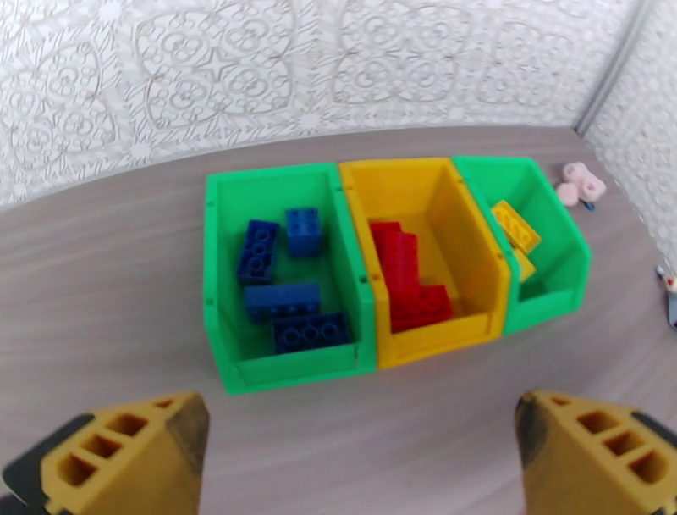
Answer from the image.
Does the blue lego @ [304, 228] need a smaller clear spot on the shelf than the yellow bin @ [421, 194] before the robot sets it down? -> Yes
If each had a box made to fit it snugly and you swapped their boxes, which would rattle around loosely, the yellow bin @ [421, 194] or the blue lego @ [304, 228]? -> The blue lego
